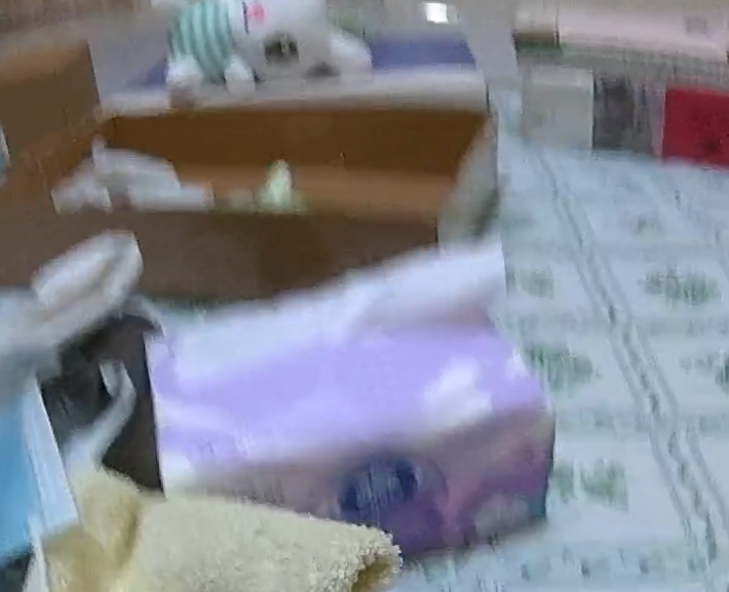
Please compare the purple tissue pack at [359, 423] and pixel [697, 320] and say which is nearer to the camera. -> The purple tissue pack at [359, 423].
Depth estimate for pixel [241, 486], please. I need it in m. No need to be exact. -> 0.23 m.
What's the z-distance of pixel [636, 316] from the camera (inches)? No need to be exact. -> 16 in.
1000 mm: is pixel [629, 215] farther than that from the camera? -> Nope.
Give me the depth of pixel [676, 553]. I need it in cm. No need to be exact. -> 26 cm.
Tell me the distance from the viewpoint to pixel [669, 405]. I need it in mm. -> 338 mm.
